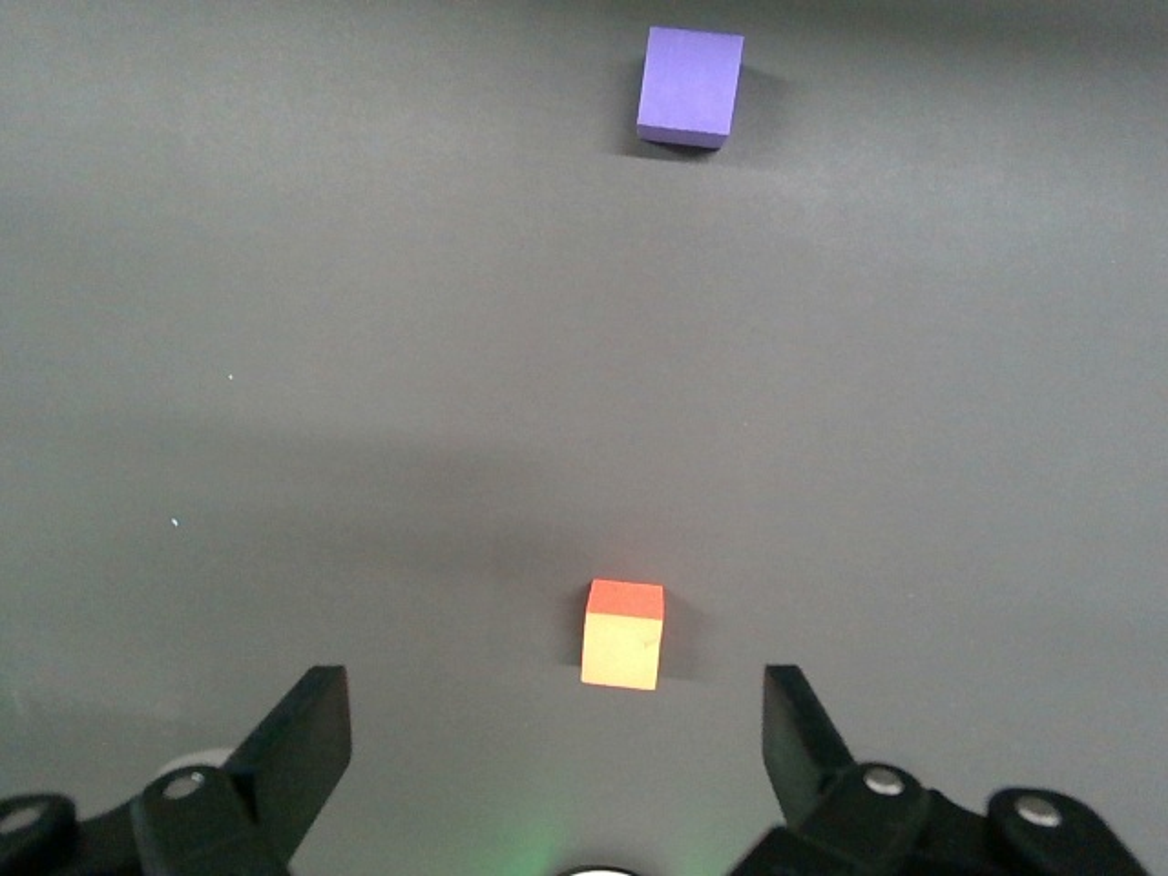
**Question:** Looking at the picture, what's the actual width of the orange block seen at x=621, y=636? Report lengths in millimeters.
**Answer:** 63 millimeters.

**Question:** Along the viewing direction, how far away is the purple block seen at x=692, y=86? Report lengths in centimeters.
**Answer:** 46.1 centimeters.

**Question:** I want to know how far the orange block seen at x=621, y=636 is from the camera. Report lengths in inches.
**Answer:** 21.8 inches.

